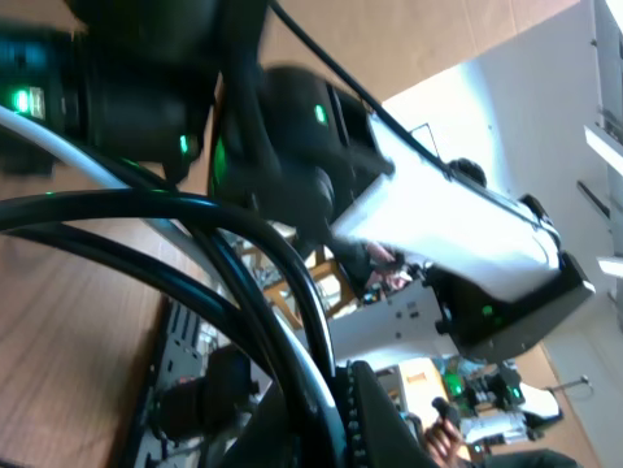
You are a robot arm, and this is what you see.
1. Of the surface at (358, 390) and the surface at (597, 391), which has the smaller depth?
surface at (358, 390)
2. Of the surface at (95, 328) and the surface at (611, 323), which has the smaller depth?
surface at (95, 328)
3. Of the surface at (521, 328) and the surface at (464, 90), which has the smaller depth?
surface at (521, 328)
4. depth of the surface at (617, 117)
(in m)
3.6
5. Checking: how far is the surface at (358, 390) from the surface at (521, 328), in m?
0.3
